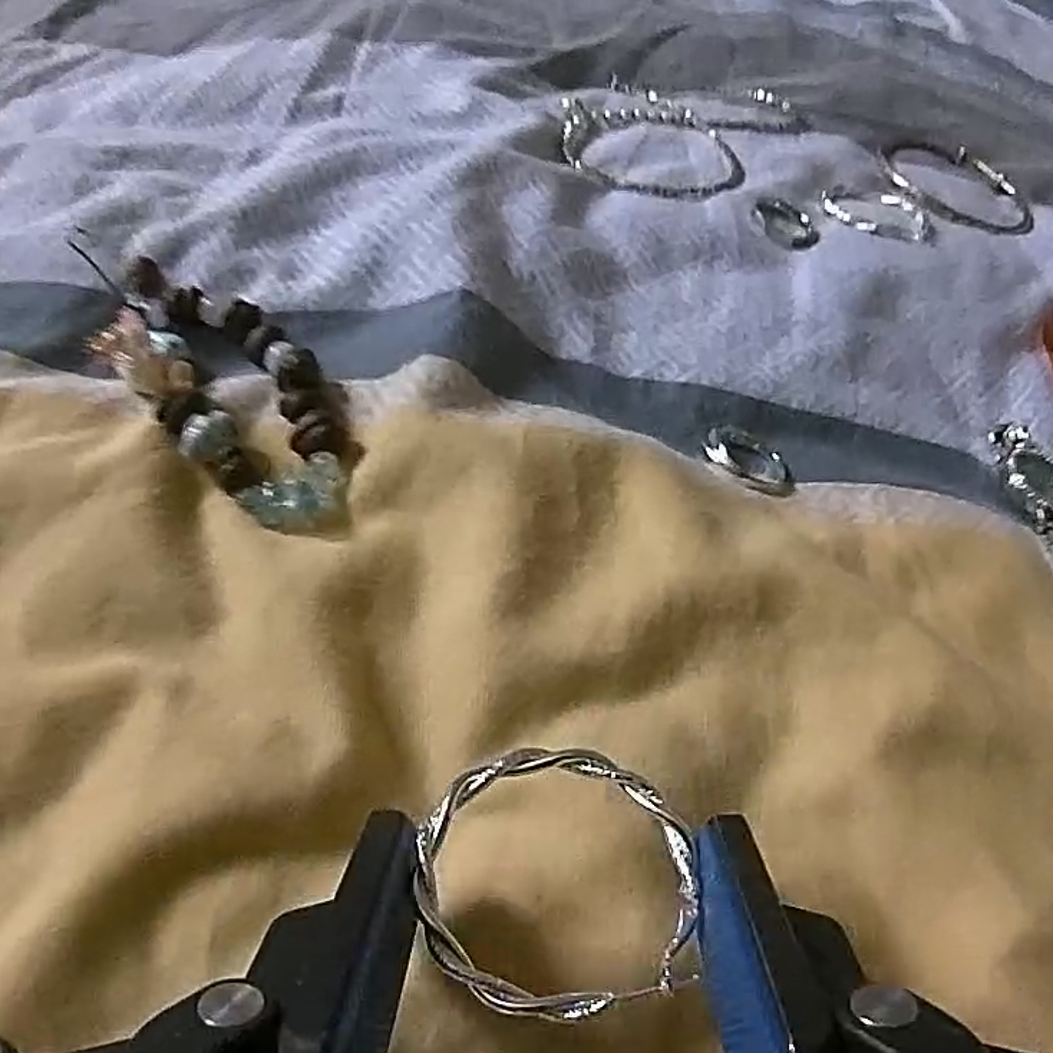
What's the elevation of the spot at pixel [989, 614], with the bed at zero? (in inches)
0.0
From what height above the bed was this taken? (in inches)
5.3
